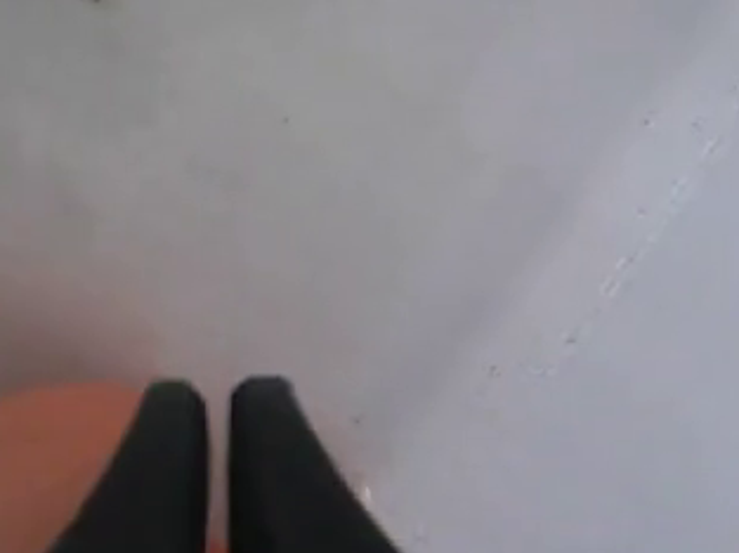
relative depth the spot at pixel x=737, y=206 wrt the spot at pixel x=43, y=107 (millimeters):
39
the spot at pixel x=612, y=159 depth (from camera) (millimeters):
198
distance camera to the spot at pixel x=605, y=220 (millimeters):
203
est. distance the spot at pixel x=685, y=232 to the spot at pixel x=362, y=166 (millimeters):
59
